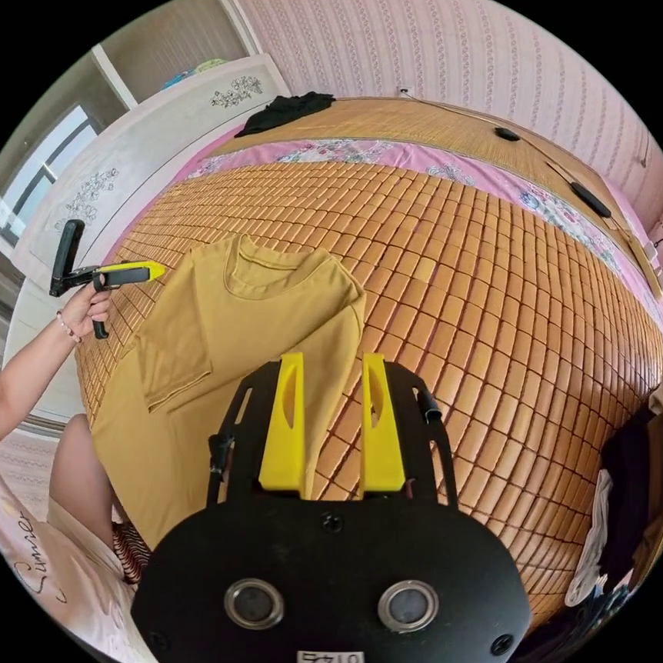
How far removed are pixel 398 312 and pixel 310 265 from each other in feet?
0.405

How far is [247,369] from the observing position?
8.87 inches

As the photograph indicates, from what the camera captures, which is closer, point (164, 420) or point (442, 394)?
point (442, 394)

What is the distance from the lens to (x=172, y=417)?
0.723 feet

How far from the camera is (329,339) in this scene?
21.5 centimetres

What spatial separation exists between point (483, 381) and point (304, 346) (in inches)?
7.10

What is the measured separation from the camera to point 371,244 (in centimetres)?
26.3

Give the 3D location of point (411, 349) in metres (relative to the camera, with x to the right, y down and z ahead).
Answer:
(0.076, 0.016, 0.195)

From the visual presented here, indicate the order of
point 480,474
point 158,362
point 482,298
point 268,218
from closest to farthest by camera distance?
point 480,474, point 482,298, point 158,362, point 268,218

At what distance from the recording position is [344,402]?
18.7 centimetres

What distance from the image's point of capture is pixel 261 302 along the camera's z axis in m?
0.259

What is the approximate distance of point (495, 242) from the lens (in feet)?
0.749

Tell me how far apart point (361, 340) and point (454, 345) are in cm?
9.3

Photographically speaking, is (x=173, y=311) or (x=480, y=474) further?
(x=173, y=311)

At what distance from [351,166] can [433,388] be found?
0.435m

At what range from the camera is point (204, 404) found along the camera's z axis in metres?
0.218

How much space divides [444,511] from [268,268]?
299 mm

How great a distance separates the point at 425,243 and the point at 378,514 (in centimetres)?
27.8

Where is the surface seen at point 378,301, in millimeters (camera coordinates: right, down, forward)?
(50, -32, 224)

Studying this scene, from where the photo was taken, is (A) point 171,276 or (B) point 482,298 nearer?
(B) point 482,298

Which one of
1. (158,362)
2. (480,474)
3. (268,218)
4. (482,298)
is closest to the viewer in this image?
(480,474)

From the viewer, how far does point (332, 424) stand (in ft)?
0.595

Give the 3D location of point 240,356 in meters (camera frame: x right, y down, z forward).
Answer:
(-0.105, 0.027, 0.234)
